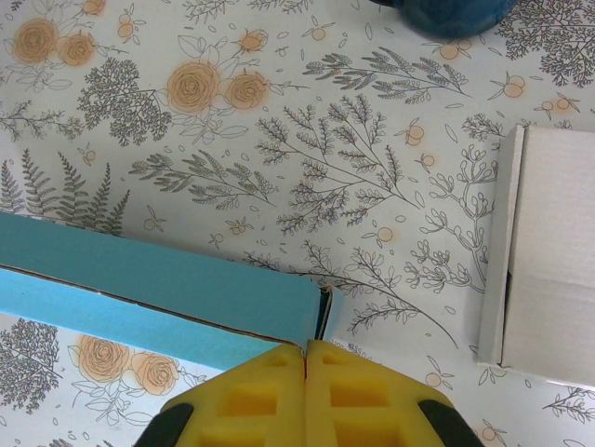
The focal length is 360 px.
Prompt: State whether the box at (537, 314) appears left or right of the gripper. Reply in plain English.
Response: To grasp the box at (537, 314), the jaws have to slide right.

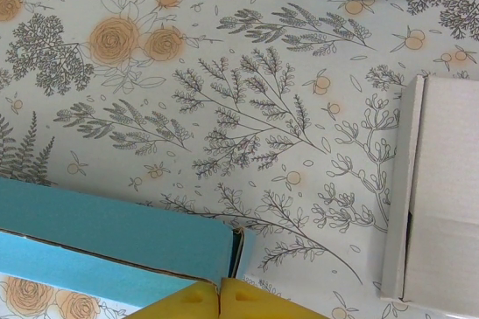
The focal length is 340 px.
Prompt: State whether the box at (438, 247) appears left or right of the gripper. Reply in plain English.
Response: To grasp the box at (438, 247), the jaws have to slide right.

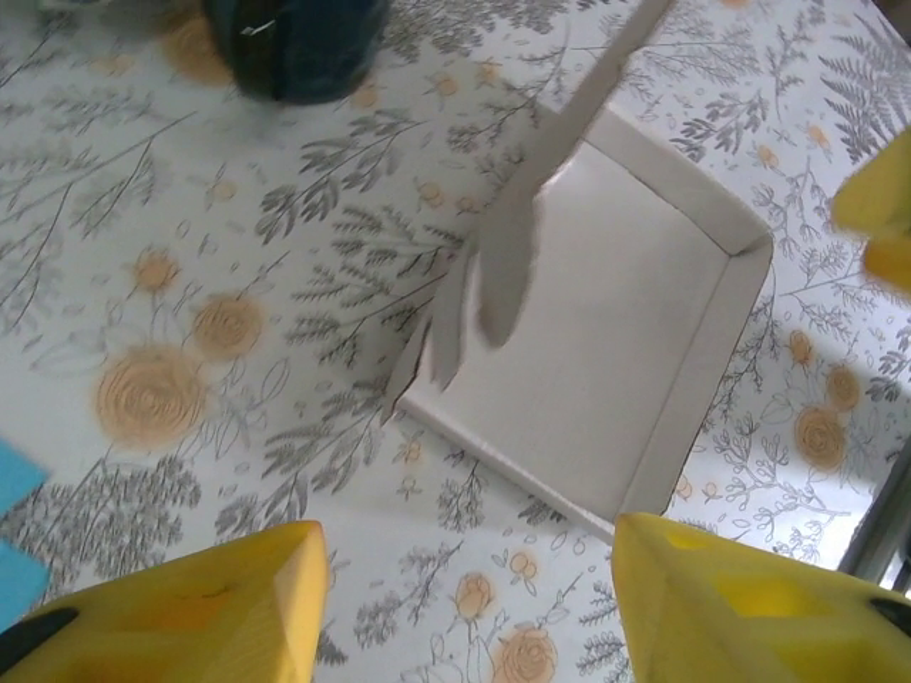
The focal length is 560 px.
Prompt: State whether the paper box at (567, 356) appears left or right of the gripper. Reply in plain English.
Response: To grasp the paper box at (567, 356), the jaws have to slide right.

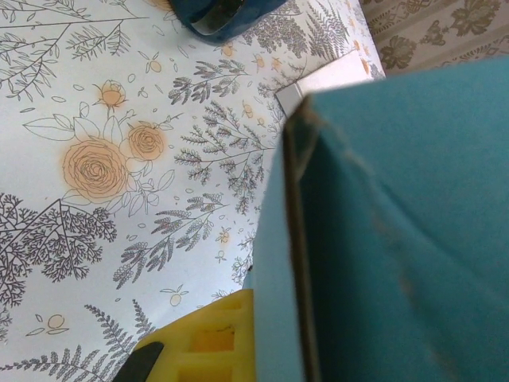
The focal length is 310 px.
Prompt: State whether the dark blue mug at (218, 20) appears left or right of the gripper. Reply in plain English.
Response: To grasp the dark blue mug at (218, 20), the jaws have to slide left.

